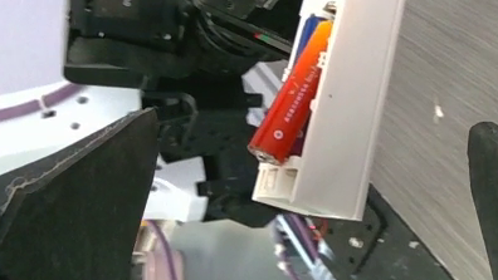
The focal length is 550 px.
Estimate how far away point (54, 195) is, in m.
0.092
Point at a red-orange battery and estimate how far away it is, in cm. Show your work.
Pixel: (289, 108)
Edge pixels: (263, 159), (329, 41)
Span in pixels = sqrt((329 - 263)^2 + (159 - 41)^2) = 135 px
Actual span ≈ 3.7 cm
Depth = focal length * actual span / span in pixels = 550 * 3.7 / 135 = 15.1 cm
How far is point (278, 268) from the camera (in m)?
0.617
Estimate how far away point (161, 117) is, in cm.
33.8
